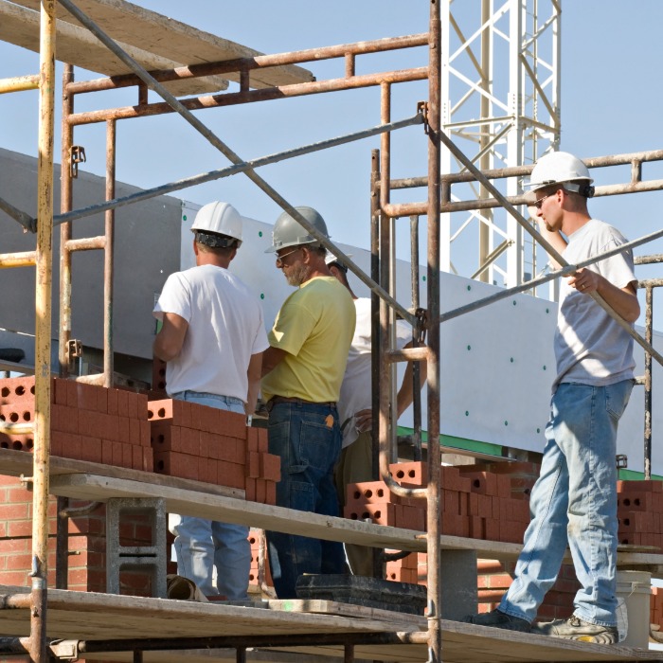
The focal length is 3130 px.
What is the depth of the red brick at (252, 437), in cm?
1322.7
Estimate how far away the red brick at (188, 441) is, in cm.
1257.0
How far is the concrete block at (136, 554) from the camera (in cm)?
1179.7
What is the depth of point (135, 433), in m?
12.125
